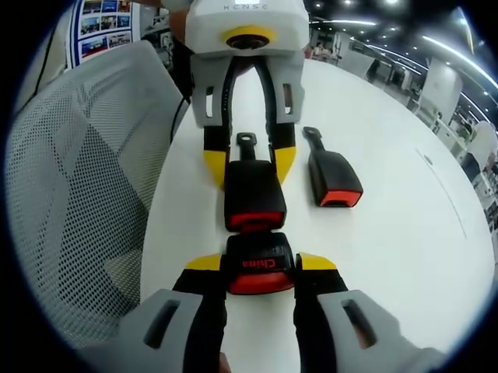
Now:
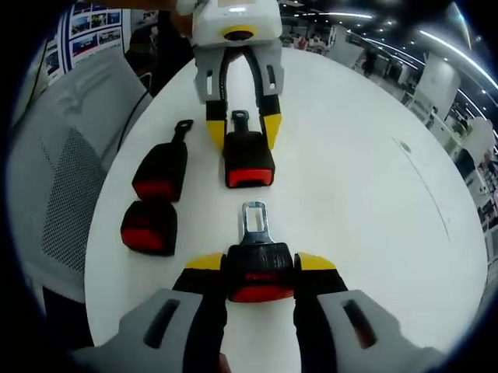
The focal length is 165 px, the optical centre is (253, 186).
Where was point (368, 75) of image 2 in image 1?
[372, 82]
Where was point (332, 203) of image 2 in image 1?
[393, 216]
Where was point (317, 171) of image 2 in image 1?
[377, 187]
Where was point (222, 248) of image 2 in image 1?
hidden
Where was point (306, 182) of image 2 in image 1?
[374, 197]
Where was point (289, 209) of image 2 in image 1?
[369, 223]
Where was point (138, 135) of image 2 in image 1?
[188, 142]
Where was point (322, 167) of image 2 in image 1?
[379, 183]
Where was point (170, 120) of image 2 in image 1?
hidden
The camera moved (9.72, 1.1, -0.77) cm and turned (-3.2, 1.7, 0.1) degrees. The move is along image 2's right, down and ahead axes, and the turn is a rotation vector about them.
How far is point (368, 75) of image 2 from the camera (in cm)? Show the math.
In image 1: (372, 82)
Lens distortion: too large to triangulate
Depth by eye ≈ 253.3 cm
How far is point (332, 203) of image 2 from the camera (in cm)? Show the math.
In image 1: (393, 216)
Lens distortion: too large to triangulate
Depth by eye ≈ 18.5 cm
